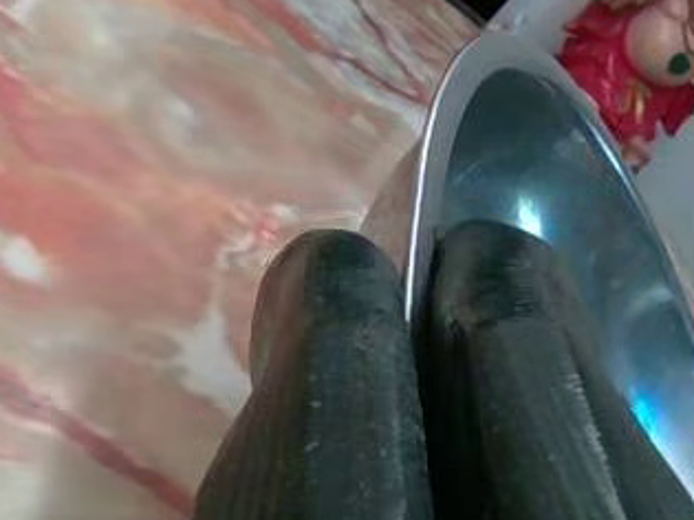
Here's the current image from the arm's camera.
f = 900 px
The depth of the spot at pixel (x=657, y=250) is 22 cm.
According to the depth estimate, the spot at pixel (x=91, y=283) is 26 cm from the camera.
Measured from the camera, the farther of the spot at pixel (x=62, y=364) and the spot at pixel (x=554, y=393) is the spot at pixel (x=62, y=364).
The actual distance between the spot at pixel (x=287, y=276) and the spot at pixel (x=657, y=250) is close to 16 cm.
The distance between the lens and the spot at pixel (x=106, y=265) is 27 cm.
